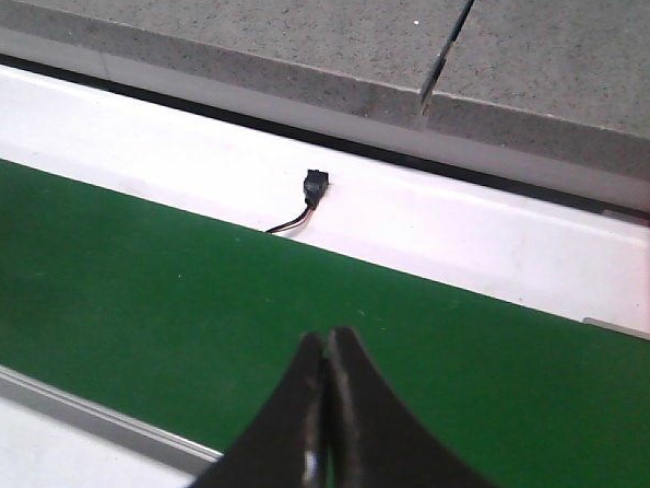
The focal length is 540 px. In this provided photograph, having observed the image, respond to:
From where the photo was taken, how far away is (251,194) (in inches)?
19.80

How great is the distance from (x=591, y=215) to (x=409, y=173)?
0.544 ft

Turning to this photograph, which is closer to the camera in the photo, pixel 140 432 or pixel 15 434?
pixel 140 432

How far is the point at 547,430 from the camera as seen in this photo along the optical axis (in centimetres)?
29.5

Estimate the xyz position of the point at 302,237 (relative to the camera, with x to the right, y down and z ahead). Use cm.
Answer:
(-2.0, -0.5, 46.9)

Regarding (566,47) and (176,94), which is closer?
(566,47)

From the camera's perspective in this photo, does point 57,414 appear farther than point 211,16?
No

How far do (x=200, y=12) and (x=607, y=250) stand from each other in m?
0.438

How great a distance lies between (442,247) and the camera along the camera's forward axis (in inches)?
18.17

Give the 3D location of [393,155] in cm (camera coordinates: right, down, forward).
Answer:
(6.9, -8.8, 53.7)

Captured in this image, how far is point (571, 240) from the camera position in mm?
466

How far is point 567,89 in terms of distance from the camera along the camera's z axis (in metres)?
0.449

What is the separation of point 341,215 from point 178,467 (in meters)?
0.243

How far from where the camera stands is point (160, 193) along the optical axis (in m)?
0.505

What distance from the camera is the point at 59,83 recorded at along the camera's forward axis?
0.617 meters

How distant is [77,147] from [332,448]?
0.532 metres

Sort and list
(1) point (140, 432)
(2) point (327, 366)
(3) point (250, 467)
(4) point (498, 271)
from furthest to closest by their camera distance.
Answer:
(4) point (498, 271) > (1) point (140, 432) > (2) point (327, 366) > (3) point (250, 467)

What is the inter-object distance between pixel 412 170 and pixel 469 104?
0.097 meters

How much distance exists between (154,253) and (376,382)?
310 millimetres

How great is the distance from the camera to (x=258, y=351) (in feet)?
1.067

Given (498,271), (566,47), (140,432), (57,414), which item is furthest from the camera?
(566,47)

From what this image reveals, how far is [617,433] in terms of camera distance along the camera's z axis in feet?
0.964

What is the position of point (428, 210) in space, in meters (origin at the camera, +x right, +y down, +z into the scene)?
(0.094, -0.030, 0.489)
